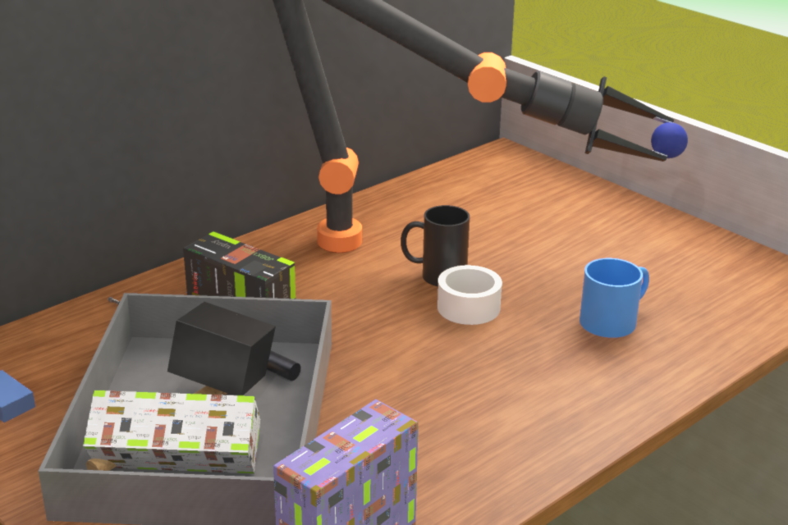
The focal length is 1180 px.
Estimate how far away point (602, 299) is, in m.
1.723
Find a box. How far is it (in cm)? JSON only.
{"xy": [13, 398], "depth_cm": 155.7}
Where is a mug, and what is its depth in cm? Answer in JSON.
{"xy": [609, 301], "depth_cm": 172.0}
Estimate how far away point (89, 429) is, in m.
1.422
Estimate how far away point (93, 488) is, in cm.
136.1
